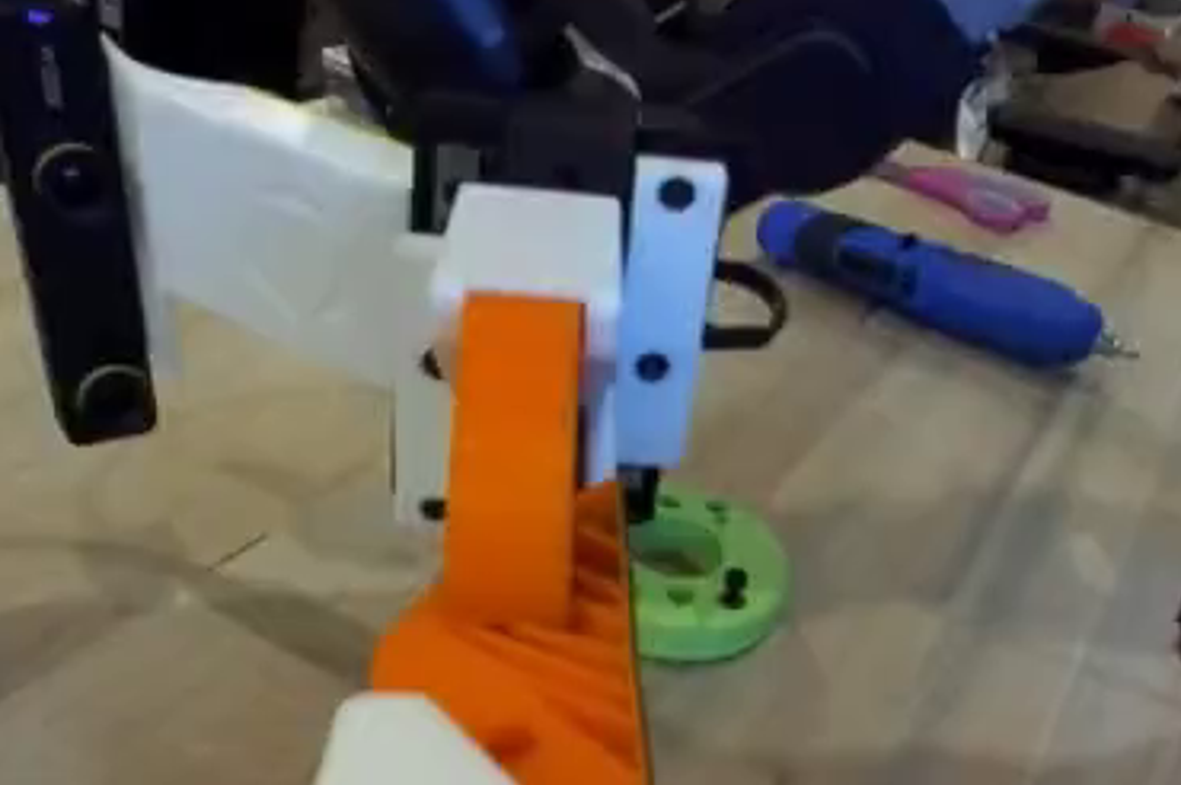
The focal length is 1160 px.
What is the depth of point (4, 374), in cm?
48.7
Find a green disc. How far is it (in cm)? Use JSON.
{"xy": [707, 550], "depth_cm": 44.8}
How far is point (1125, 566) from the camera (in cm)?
51.4
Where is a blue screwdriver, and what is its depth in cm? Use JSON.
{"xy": [991, 304], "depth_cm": 64.2}
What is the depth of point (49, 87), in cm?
28.2
